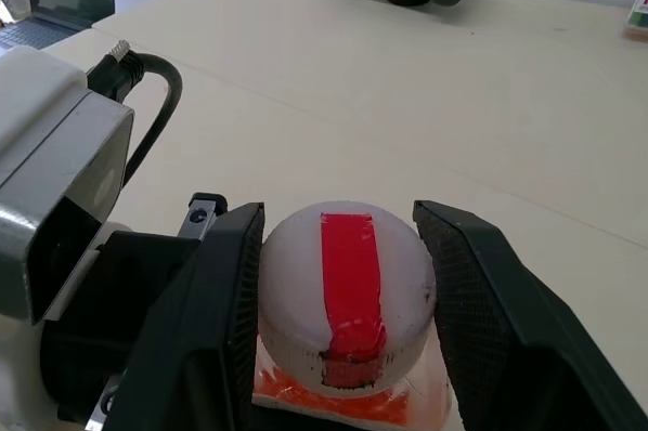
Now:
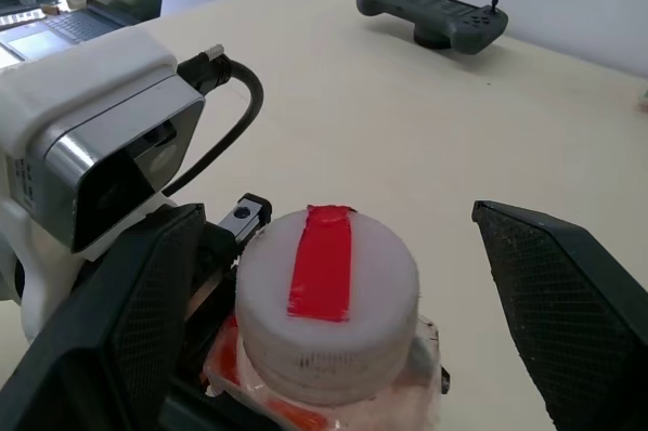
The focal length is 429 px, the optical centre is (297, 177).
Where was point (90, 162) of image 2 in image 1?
moved
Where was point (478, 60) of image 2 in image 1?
[457, 10]
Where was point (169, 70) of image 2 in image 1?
moved
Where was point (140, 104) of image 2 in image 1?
moved
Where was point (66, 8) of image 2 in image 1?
[10, 19]
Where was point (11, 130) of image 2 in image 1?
moved
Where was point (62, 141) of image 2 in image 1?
moved
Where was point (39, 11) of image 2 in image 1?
out of view
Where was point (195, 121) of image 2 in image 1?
moved
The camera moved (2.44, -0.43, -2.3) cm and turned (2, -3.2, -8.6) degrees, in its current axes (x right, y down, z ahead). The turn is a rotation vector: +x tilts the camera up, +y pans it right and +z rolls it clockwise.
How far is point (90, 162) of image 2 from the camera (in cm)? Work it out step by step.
Match in image 1: it moved, so can't triangulate
Estimated depth ≈ 9.0 cm
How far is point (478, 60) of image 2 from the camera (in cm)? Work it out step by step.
Match in image 1: (457, 10)
Lens distortion: small
With the camera's turn undone = (457, 10) rotated by (-2, 3.2, 8.6) degrees = (505, 51)
Disparity in x = 505 - 478 = 27 px
Pixels from centre = 505 - 297 = 208 px
Depth = (focal length * move right - pixels from centre * move ahead) / disparity = (429 * 2.44 - 208 * (-2.3)) / 27 = (1046.76 - (-478.4)) / 27 = 1525.16 / 27 = 56.5 cm
